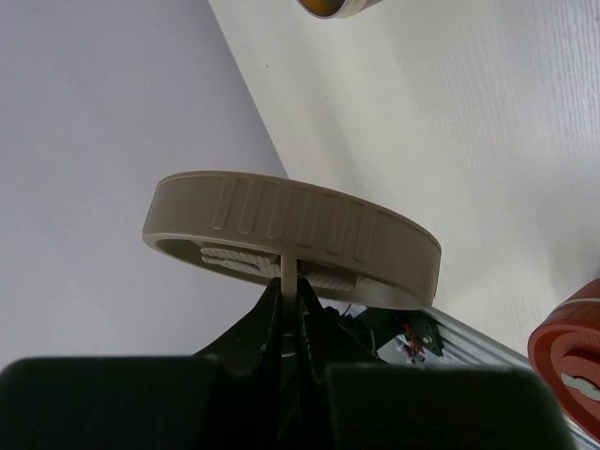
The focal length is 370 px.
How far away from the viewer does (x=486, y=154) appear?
28.4 cm

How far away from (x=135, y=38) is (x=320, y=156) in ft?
1.320

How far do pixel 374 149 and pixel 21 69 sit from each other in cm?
58.8

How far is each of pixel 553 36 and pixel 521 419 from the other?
0.244m

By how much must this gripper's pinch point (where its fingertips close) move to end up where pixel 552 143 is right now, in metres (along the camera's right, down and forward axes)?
(0.167, -0.074, 0.085)

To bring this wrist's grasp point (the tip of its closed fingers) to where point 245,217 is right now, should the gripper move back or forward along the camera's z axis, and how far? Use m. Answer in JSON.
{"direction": "back", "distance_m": 0.044}

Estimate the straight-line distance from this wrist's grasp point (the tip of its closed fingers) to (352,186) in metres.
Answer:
0.383

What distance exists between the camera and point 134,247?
28.06 inches

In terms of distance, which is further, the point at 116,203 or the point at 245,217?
the point at 116,203

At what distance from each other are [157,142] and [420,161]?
519mm

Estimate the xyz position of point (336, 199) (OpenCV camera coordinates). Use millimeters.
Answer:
(10, -8, 106)

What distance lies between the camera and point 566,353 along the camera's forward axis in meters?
0.236

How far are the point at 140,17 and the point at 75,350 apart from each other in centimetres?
63.2

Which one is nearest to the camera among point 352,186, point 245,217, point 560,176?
point 245,217

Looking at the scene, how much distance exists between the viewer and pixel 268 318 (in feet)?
0.313

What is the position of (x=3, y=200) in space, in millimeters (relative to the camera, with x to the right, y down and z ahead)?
(-502, -47, 614)

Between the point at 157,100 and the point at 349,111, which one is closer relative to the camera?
the point at 349,111

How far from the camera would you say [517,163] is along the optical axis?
0.265 metres

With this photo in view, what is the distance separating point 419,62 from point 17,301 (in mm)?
751

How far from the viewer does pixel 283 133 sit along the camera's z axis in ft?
2.098

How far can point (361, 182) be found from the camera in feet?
1.598

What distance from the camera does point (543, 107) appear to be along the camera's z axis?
0.745ft

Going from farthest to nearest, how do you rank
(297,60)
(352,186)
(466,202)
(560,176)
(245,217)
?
1. (352,186)
2. (297,60)
3. (466,202)
4. (560,176)
5. (245,217)

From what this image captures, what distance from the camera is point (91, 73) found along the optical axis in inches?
24.71

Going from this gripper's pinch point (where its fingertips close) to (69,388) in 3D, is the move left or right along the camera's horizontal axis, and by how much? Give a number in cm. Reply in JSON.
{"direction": "left", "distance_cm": 1.7}

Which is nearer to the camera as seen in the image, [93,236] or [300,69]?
[300,69]

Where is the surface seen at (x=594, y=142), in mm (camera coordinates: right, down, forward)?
(172, -50, 212)
